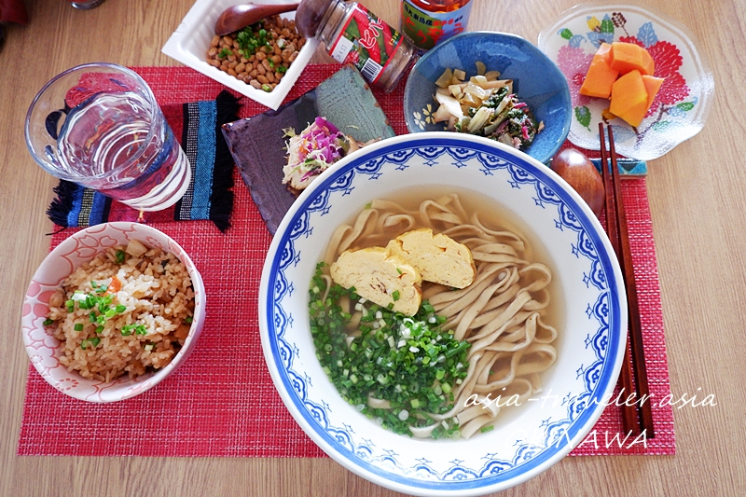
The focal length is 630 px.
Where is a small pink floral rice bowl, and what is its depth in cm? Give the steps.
Location: (51, 285)
Opposite edges: (51, 384), (154, 227)
Size in the image = √((154 − 51)² + (384 − 227)²) = 188 px
Physical size ≈ 12.5 cm
Distance = focal length × physical size / size in the image = 630 × 12.5 / 188 = 41.9 cm
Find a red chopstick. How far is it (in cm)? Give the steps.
Location: (635, 335)
Opposite edges: (601, 122), (646, 435)
Size in the image = √((646 − 601)² + (435 − 122)²) = 316 px
Physical size ≈ 21.9 cm
Distance = focal length × physical size / size in the image = 630 × 21.9 / 316 = 43.7 cm
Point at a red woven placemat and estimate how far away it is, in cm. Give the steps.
Location: (232, 340)
Opposite edges: (32, 368), (656, 289)
Size in the image = √((656 − 32)² + (368 − 289)²) = 629 px
Physical size ≈ 44.9 cm
Distance = focal length × physical size / size in the image = 630 × 44.9 / 629 = 45.0 cm
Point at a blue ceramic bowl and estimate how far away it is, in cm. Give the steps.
Location: (510, 66)
Opposite edges: (413, 68), (570, 102)
Size in the image = √((570 − 413)² + (102 − 68)²) = 161 px
Physical size ≈ 11.7 cm
Distance = focal length × physical size / size in the image = 630 × 11.7 / 161 = 45.8 cm
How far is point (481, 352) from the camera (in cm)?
43.7
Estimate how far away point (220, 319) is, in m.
0.456
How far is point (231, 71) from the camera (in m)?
0.476
